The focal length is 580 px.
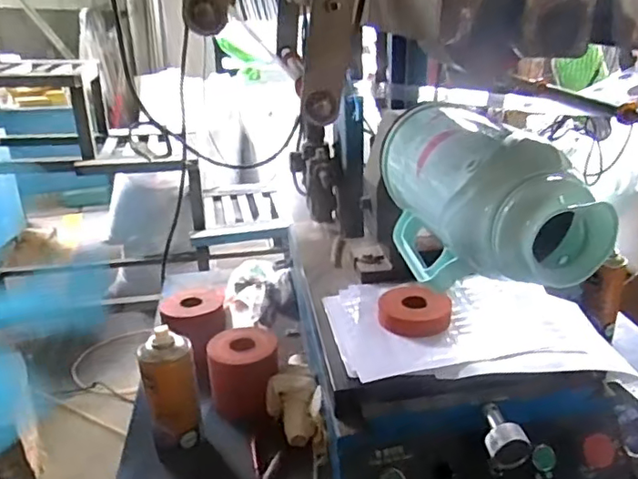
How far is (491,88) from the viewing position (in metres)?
0.864

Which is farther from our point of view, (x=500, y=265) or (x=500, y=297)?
(x=500, y=297)

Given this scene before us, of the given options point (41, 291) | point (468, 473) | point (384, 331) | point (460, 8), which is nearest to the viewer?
point (460, 8)

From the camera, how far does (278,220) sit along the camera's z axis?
7.119ft

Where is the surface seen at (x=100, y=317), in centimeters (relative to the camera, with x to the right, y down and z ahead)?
(-77.6, 29.2, 220.9)

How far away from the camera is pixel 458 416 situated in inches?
25.46

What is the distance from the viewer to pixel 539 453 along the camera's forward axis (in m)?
0.645

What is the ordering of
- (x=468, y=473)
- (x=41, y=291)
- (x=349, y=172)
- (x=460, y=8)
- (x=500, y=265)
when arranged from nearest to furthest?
(x=460, y=8)
(x=500, y=265)
(x=468, y=473)
(x=349, y=172)
(x=41, y=291)

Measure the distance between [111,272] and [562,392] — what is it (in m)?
2.271

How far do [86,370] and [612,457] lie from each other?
181.8cm

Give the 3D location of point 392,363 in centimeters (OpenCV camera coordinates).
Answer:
(9.3, 15.1, 68.0)

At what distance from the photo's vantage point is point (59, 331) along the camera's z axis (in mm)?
2268

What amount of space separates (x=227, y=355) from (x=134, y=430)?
0.165 metres

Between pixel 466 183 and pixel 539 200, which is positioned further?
pixel 466 183

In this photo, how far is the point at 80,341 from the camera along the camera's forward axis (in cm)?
229.2

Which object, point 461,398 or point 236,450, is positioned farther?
point 236,450

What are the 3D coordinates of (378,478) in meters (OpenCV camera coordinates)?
(0.069, 0.266, 0.624)

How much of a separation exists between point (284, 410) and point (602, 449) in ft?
1.391

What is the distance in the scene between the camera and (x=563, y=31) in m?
0.435

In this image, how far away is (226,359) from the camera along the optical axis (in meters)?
0.829

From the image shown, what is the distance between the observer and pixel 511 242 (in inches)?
18.81

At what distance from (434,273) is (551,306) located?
307 millimetres

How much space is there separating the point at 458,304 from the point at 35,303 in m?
2.035
